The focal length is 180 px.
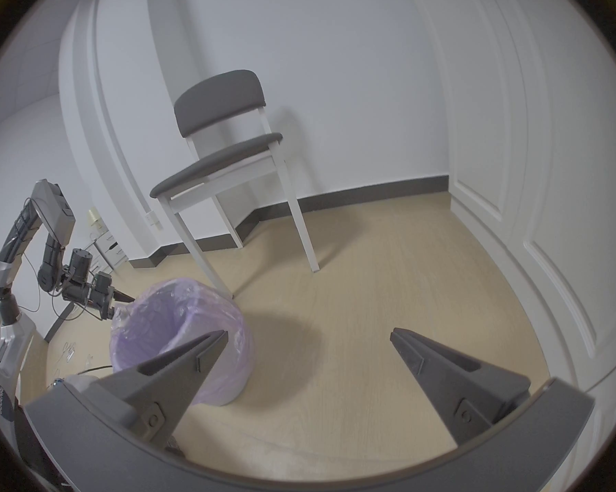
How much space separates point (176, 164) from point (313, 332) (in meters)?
0.96

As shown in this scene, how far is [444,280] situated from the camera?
41.6cm

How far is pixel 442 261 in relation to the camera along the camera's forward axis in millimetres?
469

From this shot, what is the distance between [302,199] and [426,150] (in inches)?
28.05

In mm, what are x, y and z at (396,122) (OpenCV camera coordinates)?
(412, -576, 672)

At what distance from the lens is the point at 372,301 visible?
0.45 m

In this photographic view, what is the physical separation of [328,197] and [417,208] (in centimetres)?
46.4

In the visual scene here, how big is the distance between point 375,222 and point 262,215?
0.70m

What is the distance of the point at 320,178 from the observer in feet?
3.00

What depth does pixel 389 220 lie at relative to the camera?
2.417 ft

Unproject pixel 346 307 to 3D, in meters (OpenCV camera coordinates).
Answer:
(0.102, 0.165, 0.453)

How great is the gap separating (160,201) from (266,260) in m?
0.46

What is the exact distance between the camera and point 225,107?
22.21 inches

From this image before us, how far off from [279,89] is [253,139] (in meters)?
0.59

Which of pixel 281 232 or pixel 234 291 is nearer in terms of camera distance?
pixel 234 291

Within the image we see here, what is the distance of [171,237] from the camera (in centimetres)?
104.2

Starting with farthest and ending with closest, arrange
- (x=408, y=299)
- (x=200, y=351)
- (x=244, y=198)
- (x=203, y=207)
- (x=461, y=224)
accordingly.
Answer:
(x=244, y=198) → (x=203, y=207) → (x=461, y=224) → (x=408, y=299) → (x=200, y=351)

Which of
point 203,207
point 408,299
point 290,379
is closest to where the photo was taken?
point 290,379

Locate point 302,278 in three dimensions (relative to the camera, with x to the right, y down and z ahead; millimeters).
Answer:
(-20, 109, 598)

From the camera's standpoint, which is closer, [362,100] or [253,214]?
[362,100]

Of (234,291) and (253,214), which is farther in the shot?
(253,214)

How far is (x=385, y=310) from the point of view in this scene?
16.12 inches

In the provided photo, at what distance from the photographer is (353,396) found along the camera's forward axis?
0.896 ft
